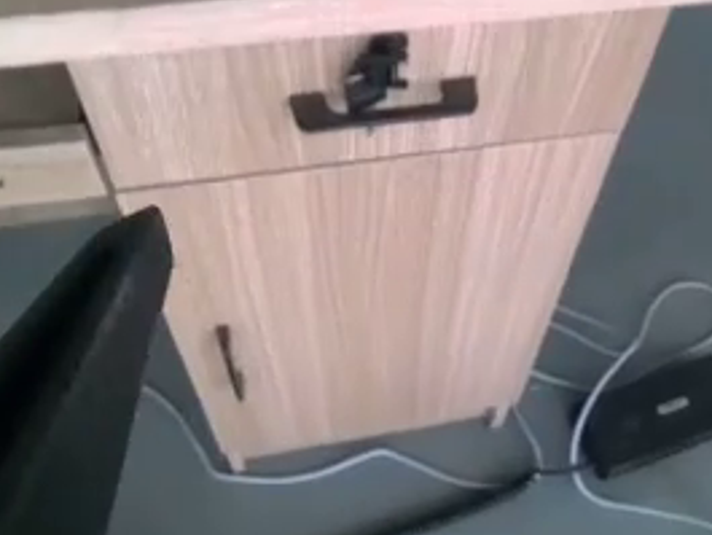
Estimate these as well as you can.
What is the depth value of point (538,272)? 72.3 cm, roughly.
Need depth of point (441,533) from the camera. That's 103.7 cm.
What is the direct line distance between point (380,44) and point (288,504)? Looks like 72.9 cm.
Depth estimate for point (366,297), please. I'd say 70.6 cm.
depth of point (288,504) Somewhere near 106.4 cm.
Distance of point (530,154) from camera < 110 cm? yes
